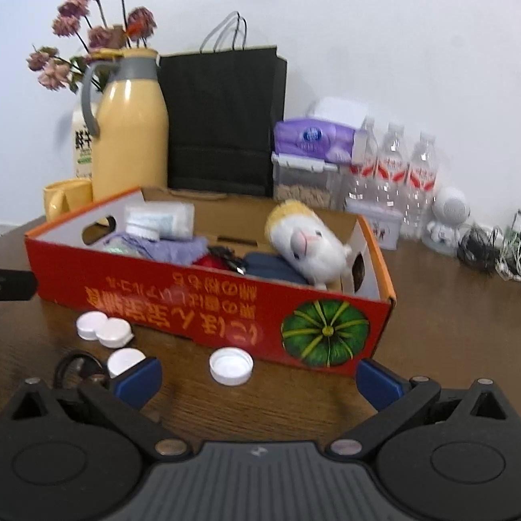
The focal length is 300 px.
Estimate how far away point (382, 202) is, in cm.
52.5
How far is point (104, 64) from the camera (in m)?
0.312
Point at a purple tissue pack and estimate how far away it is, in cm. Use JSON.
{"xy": [336, 143], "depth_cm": 41.1}
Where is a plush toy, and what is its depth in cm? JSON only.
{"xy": [295, 232], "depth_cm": 25.7}
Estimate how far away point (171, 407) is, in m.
0.175
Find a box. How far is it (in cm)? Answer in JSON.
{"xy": [275, 321], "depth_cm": 19.8}
